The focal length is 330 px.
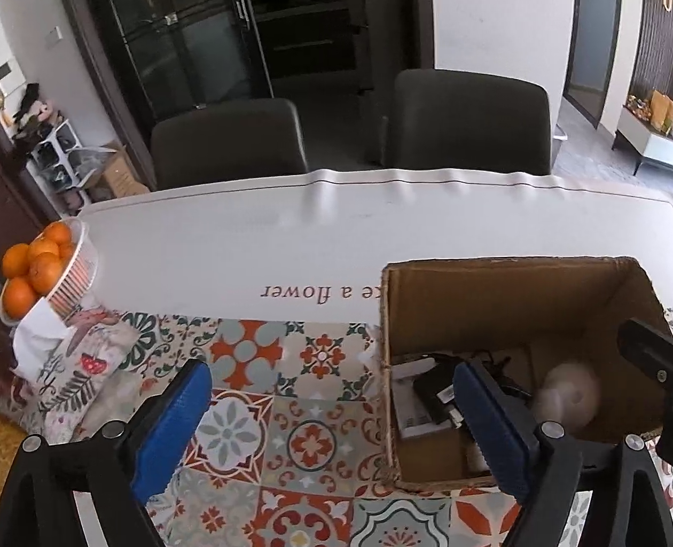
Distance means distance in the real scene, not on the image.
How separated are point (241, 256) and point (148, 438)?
1.357 ft

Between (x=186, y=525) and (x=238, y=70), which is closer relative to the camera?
(x=186, y=525)

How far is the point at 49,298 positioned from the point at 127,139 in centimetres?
143.1

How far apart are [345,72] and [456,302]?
3.120 m

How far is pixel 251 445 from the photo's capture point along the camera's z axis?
29.9 centimetres

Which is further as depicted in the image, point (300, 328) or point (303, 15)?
point (303, 15)

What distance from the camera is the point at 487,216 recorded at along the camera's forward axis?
45.7 centimetres

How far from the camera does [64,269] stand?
0.400 metres

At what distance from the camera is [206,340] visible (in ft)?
1.264

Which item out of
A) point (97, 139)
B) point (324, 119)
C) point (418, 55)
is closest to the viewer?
point (418, 55)

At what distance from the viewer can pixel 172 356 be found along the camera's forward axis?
1.227ft

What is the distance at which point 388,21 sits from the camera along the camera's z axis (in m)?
1.094

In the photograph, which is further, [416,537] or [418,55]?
[418,55]

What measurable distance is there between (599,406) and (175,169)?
0.833 meters

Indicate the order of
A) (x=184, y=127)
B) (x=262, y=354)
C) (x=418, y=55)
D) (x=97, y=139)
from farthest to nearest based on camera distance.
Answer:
1. (x=97, y=139)
2. (x=418, y=55)
3. (x=184, y=127)
4. (x=262, y=354)

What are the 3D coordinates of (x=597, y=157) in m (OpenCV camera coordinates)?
(1.920, -0.846, 1.730)

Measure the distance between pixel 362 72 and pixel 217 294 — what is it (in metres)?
1.395

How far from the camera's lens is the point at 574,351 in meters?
0.295

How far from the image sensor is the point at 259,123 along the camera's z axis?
0.571 metres

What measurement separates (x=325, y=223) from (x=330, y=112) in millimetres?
2145

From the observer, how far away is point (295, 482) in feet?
0.893

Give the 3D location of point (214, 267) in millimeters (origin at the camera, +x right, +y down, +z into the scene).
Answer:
(-178, -9, 459)

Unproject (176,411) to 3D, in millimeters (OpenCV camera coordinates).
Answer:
(-48, 41, 84)
